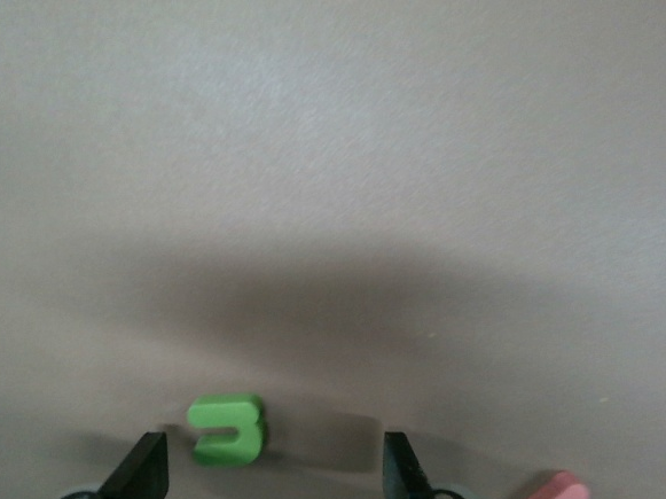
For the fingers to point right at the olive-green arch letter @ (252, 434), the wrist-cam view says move up.
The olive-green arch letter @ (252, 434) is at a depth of 15.0 cm.
